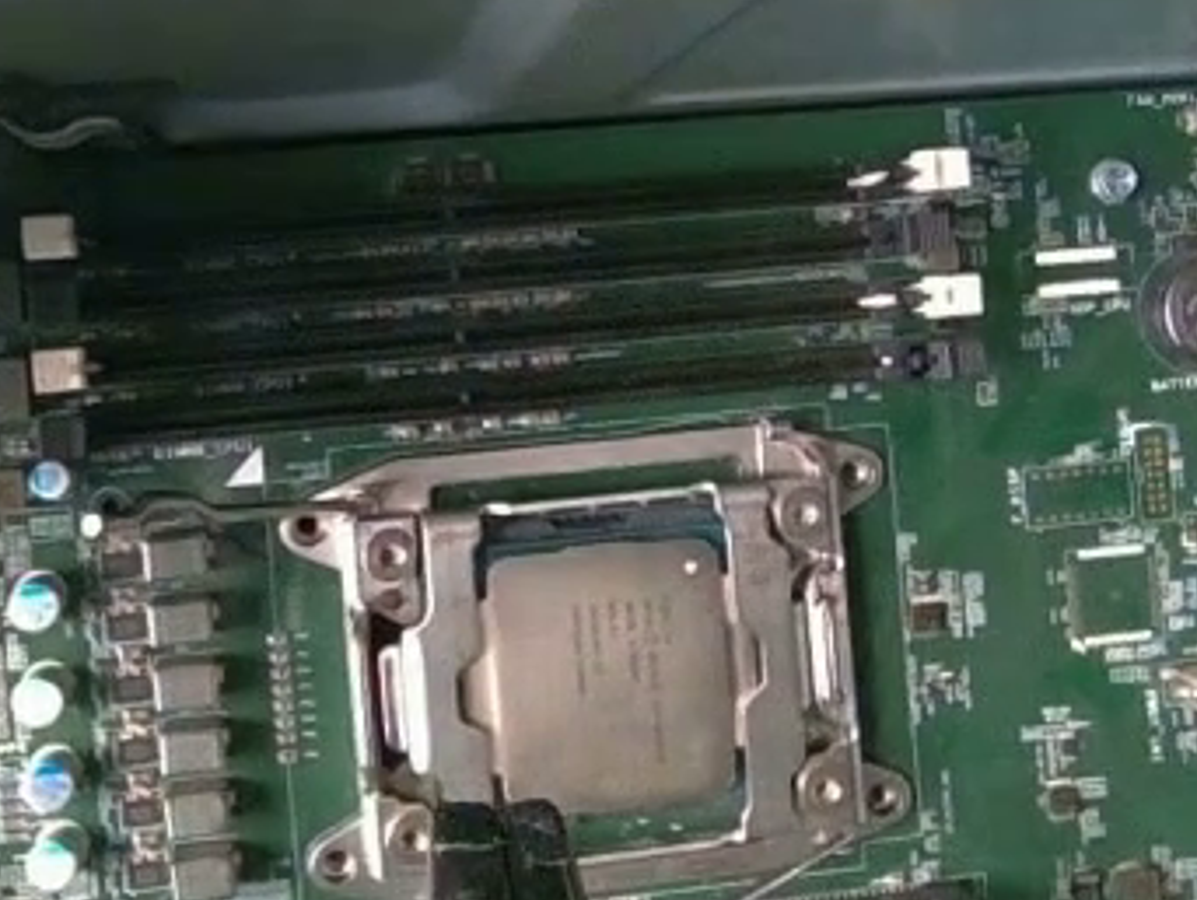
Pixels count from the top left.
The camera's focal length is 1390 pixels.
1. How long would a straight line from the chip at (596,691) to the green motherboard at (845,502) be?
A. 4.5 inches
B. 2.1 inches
B
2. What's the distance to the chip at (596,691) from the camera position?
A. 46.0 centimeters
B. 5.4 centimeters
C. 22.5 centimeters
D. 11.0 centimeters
C
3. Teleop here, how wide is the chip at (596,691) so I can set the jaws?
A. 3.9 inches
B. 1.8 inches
B
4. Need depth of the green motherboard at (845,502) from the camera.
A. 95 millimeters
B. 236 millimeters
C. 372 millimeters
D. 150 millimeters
B
